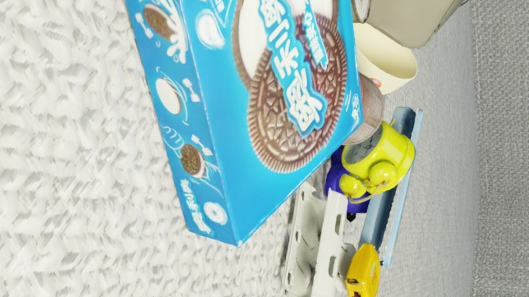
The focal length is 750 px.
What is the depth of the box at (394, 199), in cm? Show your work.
Endpoints: (417, 109), (381, 266)
True size ≈ 20.7 cm
Size in pixels = √((417 - 381)² + (266 - 109)²) = 161 px
Depth = focal length × true size / size in pixels = 750 × 20.7 / 161 = 96.4 cm
